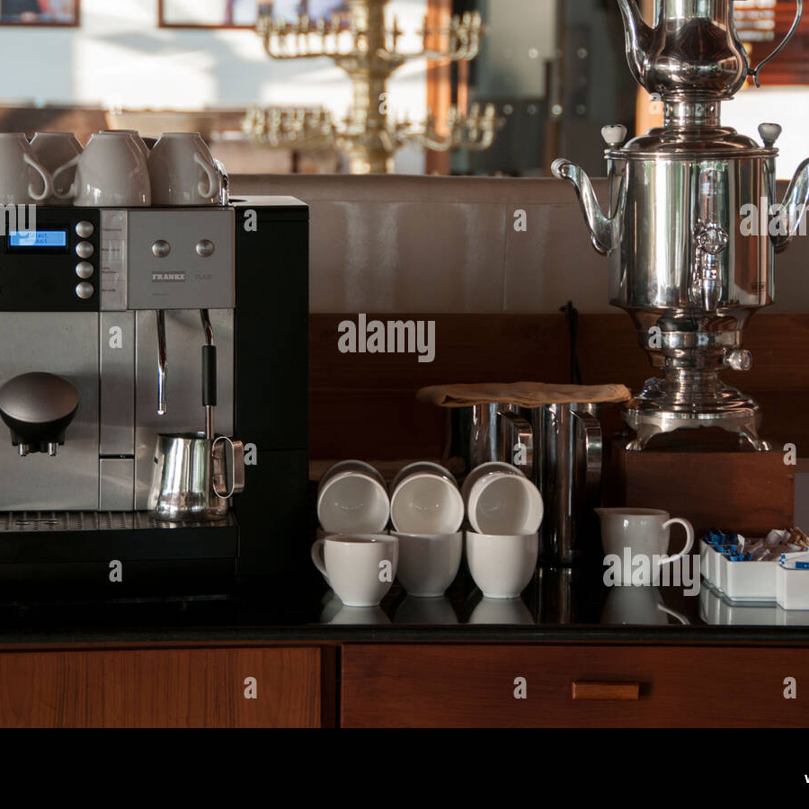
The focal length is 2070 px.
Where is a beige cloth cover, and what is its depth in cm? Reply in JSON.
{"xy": [520, 393], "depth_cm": 255.3}
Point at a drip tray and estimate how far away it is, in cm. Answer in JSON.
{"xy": [86, 551], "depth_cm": 234.8}
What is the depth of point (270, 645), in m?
2.258
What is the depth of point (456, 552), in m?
2.389
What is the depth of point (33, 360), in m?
2.381
